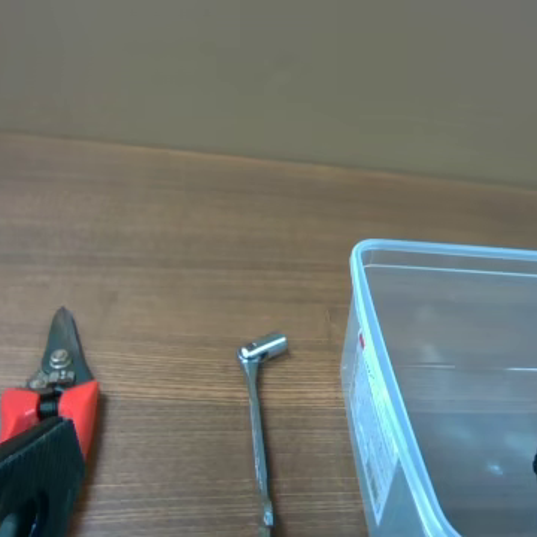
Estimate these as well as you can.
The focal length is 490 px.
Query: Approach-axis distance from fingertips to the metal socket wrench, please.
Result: Looking down the gripper's axis, the fingertips are behind the metal socket wrench by 20.1 cm.
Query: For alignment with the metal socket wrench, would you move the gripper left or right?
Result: Compared with the jaws, the metal socket wrench is off to the left.
